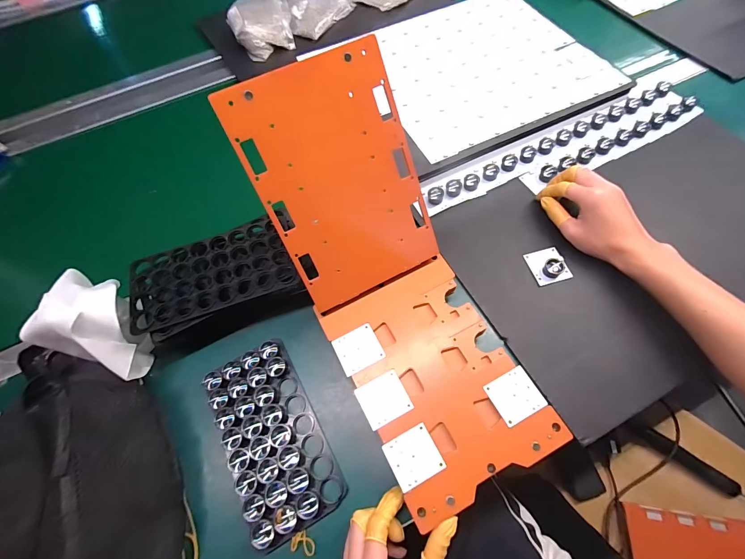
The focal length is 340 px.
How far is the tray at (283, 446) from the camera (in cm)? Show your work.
Edge pixels: (231, 361), (305, 528)
Real span ≈ 20.0 cm
Span in pixels = √((305 - 231)² + (528 - 361)²) = 183 px
Depth = focal length × real span / span in pixels = 340 × 20.0 / 183 = 37.2 cm
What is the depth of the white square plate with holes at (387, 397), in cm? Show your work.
Edge pixels: (363, 411), (404, 388)
Real span ≈ 4.9 cm
Span in pixels = √((404 - 363)² + (411 - 388)²) = 47 px
Depth = focal length × real span / span in pixels = 340 × 4.9 / 47 = 35.4 cm
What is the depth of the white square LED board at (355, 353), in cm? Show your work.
Edge pixels: (338, 360), (378, 339)
Real span ≈ 4.9 cm
Span in pixels = √((378 - 338)² + (360 - 339)²) = 45 px
Depth = focal length × real span / span in pixels = 340 × 4.9 / 45 = 37.0 cm
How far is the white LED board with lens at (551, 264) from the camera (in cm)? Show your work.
Edge pixels: (523, 256), (573, 276)
Real span ≈ 6.8 cm
Span in pixels = √((573 - 523)² + (276 - 256)²) = 54 px
Depth = focal length × real span / span in pixels = 340 × 6.8 / 54 = 42.8 cm
